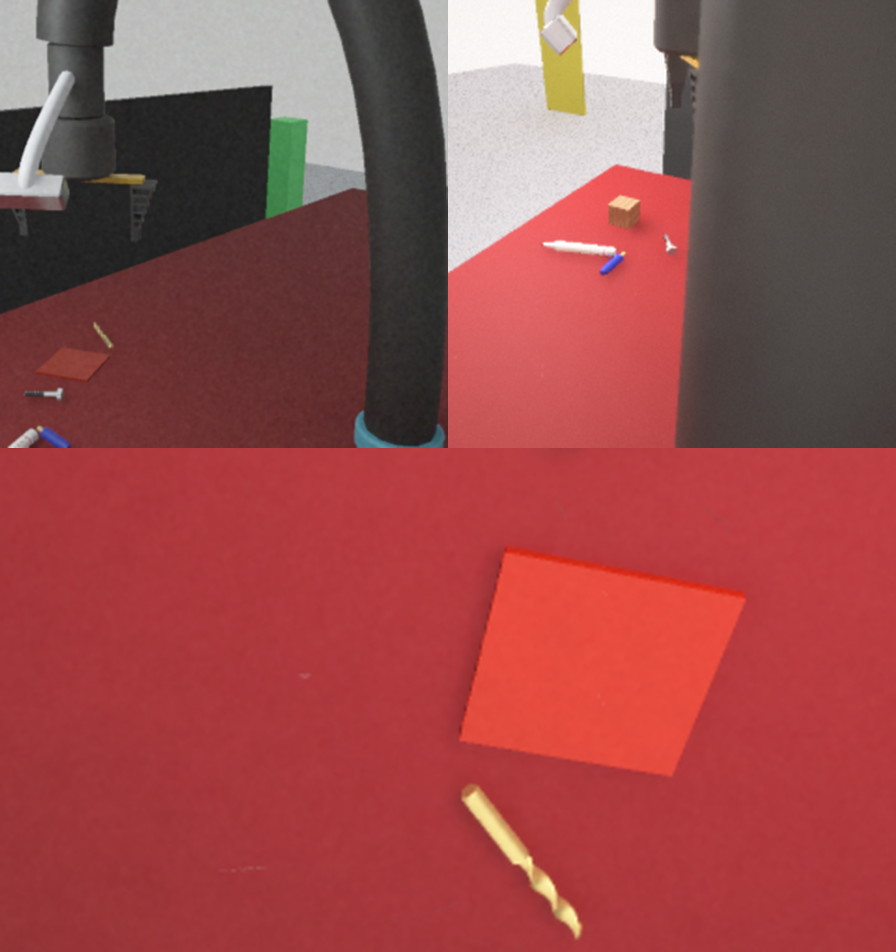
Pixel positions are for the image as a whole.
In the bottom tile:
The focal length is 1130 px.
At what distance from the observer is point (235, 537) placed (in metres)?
0.306

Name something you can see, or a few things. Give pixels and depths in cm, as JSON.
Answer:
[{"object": "tile", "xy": [596, 661], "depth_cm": 32.1}]

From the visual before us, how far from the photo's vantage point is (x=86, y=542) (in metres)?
0.309

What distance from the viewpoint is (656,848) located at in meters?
0.371

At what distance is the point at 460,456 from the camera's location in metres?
0.288

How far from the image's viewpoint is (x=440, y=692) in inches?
13.18

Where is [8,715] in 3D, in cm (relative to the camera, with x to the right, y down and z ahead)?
(-13.1, 0.5, 34.9)

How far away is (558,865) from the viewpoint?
1.241 feet

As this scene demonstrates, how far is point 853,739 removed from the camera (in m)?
0.338

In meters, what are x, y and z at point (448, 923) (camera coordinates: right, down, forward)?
(0.000, 0.079, 0.399)

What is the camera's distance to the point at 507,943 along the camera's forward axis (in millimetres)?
405
